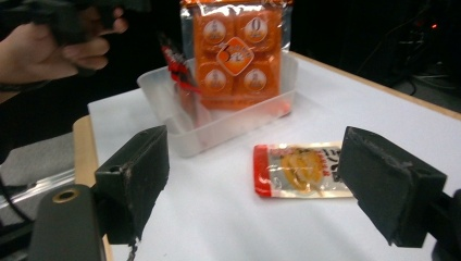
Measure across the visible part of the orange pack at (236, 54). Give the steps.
Physical size: about 15.3 cm
Edges: (191, 54), (281, 54)
Size in pixels = 281 - 191 = 90 px
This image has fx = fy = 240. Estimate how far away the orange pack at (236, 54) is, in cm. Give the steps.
Depth = focal length * physical size / size in pixels = 240 * 15.3 / 90 = 40.8 cm
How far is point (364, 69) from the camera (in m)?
1.45
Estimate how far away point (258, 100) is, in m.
0.41
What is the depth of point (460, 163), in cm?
29.3
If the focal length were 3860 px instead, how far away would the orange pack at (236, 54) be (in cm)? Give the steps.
Depth = focal length * physical size / size in pixels = 3860 * 15.3 / 90 = 656.2 cm
